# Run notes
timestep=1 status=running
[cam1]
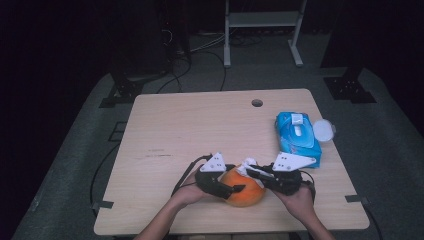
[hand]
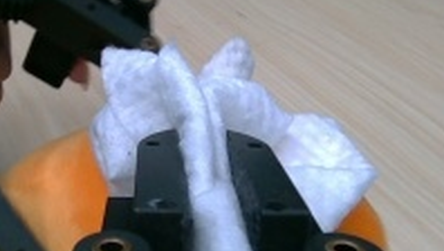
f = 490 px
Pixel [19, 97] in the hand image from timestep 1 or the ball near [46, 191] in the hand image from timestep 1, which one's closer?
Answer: The ball near [46, 191] in the hand image from timestep 1
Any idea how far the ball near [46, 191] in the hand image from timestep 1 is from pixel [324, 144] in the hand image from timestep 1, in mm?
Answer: Approximately 77 mm
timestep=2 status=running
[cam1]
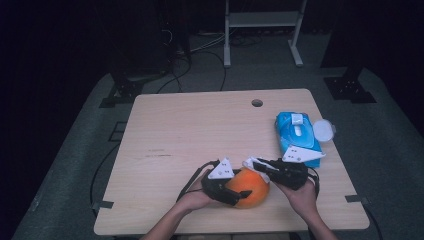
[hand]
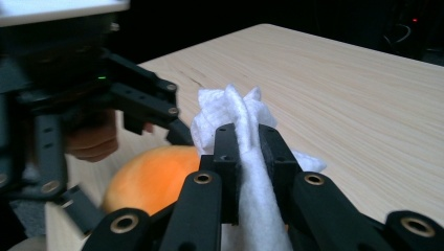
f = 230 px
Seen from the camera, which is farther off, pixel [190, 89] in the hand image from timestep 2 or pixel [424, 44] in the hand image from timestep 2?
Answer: Pixel [424, 44] in the hand image from timestep 2
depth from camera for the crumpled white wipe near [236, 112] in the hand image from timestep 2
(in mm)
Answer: Approximately 110 mm
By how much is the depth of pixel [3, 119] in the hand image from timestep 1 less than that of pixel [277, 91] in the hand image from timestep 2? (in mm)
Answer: 82 mm
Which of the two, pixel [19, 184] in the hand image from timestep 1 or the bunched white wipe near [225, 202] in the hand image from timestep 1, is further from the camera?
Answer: Pixel [19, 184] in the hand image from timestep 1
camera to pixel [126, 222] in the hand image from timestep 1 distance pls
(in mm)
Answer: Approximately 80 mm
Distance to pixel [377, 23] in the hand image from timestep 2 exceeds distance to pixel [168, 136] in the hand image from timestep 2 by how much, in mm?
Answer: Approximately 1197 mm
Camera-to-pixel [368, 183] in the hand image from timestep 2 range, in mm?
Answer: Approximately 226 mm
